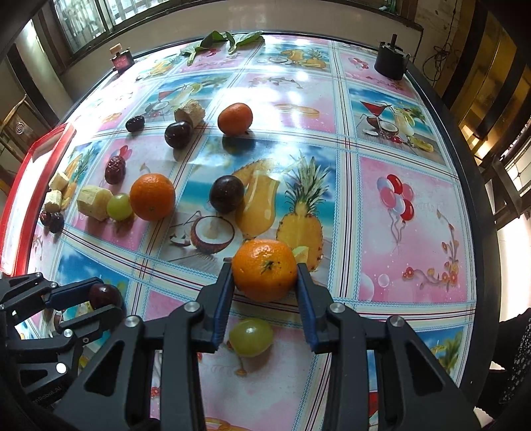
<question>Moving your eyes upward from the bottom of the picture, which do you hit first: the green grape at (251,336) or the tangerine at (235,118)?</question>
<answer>the green grape</answer>
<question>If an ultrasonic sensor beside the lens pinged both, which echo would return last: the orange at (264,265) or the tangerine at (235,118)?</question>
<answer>the tangerine</answer>
